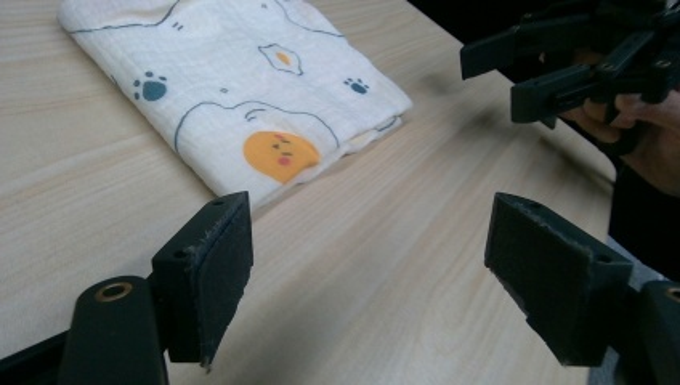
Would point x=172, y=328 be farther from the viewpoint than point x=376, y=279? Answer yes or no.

no

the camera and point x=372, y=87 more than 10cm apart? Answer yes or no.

yes

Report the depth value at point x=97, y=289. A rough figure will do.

~6cm

